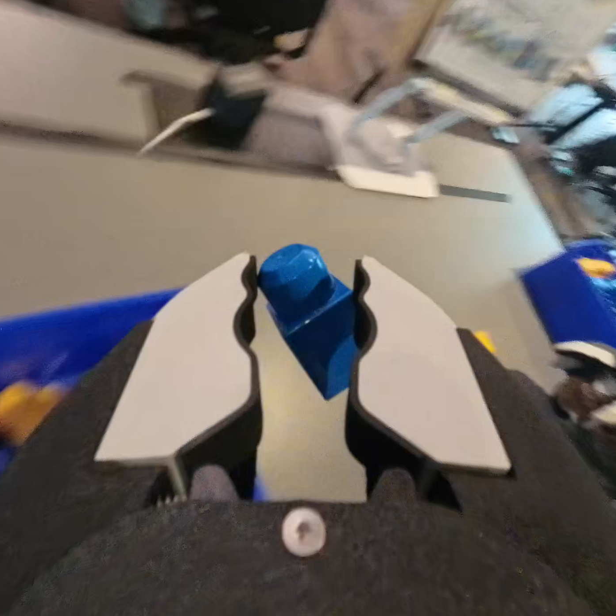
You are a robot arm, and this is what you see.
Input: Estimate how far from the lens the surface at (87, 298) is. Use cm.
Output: 30.0
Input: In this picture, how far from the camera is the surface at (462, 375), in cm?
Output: 8.1
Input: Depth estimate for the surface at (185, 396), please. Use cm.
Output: 7.4
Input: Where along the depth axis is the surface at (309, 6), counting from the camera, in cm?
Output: 116.9
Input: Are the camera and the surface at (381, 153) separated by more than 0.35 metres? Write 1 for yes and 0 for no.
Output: 1
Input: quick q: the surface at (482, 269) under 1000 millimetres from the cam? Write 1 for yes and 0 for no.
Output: 1
